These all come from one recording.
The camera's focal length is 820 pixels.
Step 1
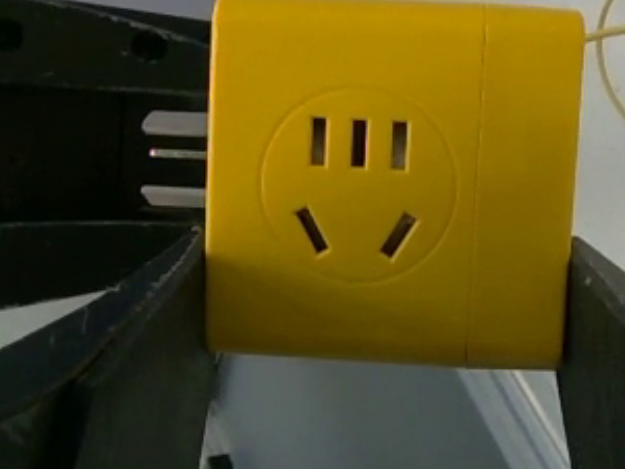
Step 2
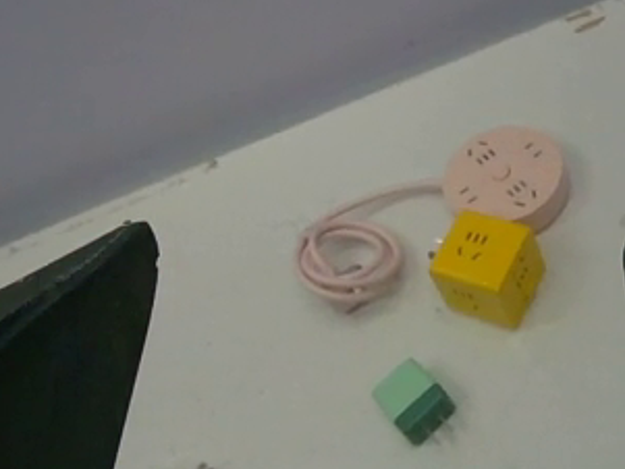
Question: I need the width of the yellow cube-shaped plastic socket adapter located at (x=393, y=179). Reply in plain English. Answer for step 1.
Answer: A gripper closing on the yellow cube-shaped plastic socket adapter located at (x=393, y=179) needs an opening of about 5.5cm.

